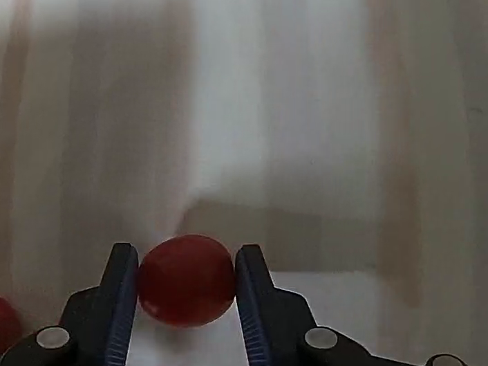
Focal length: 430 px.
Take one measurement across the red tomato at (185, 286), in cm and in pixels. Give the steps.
Physical span: about 2.6 cm
Opposite edges: (184, 236), (187, 326)
Span in the image = sqrt((187 - 184)^2 + (326 - 236)^2) = 90 px
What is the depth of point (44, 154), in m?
0.175
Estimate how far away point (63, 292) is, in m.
0.161
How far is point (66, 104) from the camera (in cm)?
17.6
